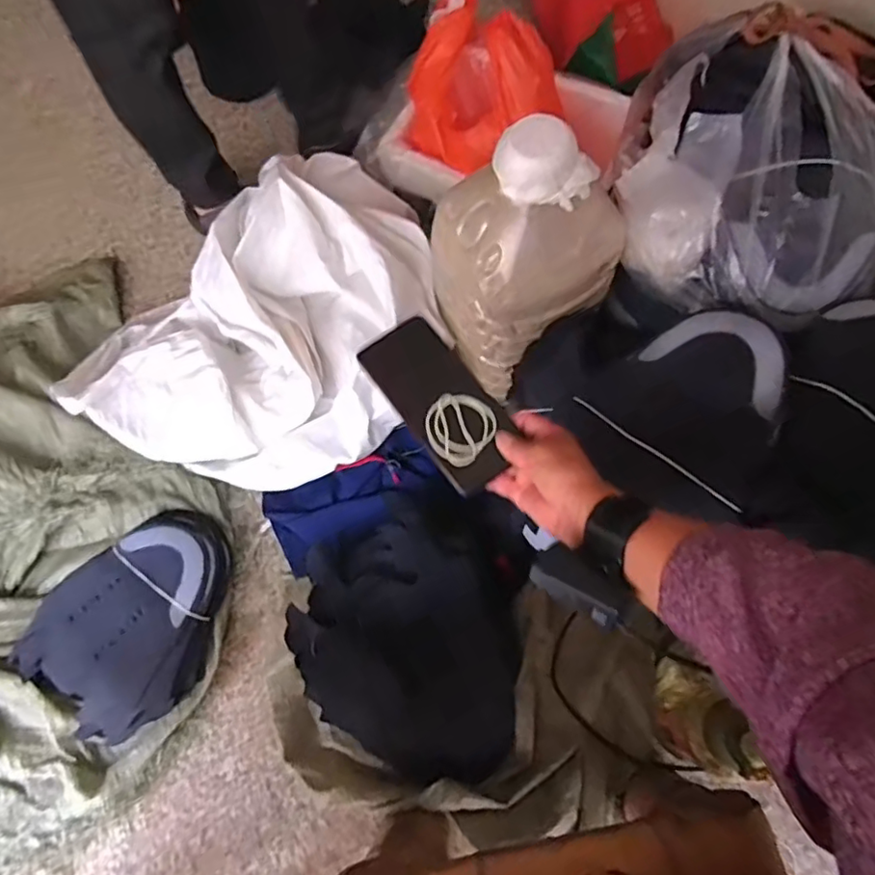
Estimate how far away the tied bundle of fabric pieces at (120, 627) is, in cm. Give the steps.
Endpoints: (43, 689), (215, 520)
True span ≈ 31.0 cm
Apparent span = √((215 - 43)² + (689 - 520)²) = 241 px
Focal length ≈ 610 px
Distance from the camera = focal length × true span / apparent span = 610 × 31.0 / 241 = 78.5 cm
